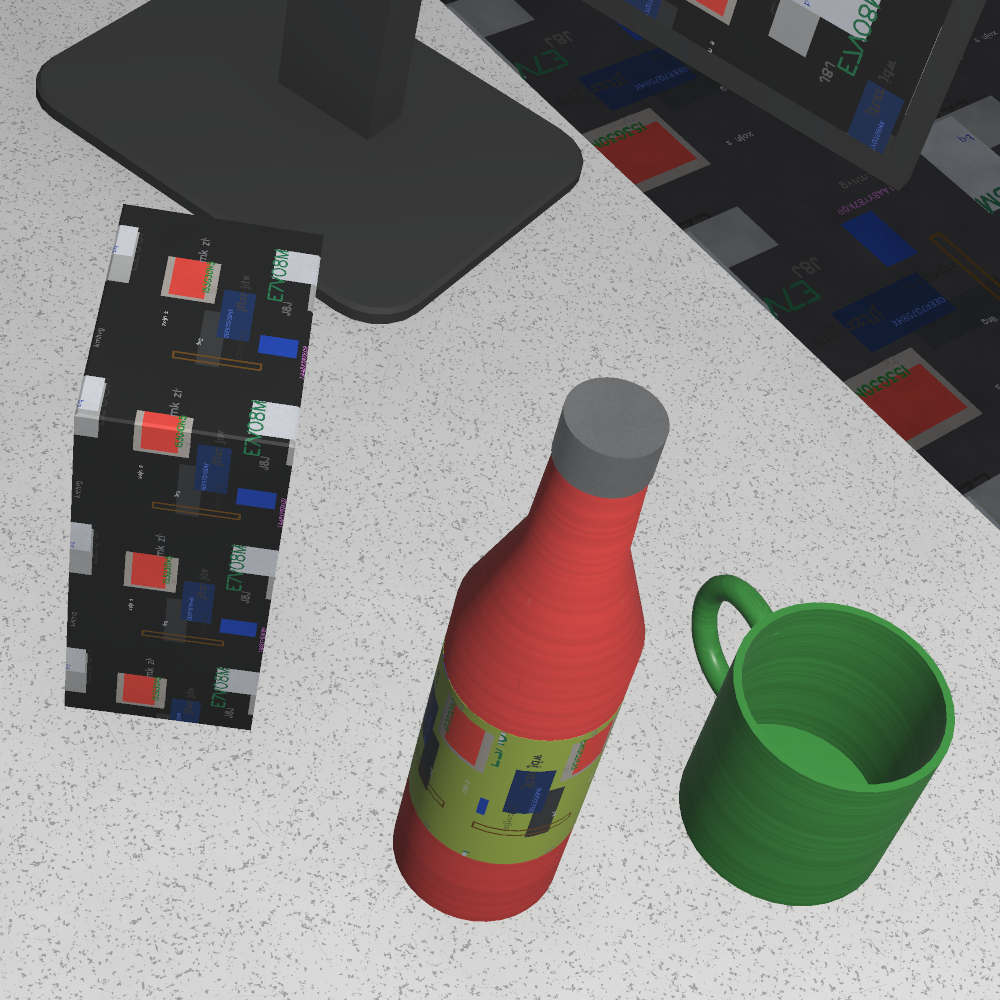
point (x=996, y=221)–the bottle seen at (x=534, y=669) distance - 158.7 centimetres.
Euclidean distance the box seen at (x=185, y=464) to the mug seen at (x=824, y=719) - 28.0 centimetres.
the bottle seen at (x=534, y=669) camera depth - 61.7 centimetres.
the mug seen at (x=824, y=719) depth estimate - 79.0 centimetres.
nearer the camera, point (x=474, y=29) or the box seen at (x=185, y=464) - The box seen at (x=185, y=464).
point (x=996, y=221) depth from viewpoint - 209.0 centimetres.
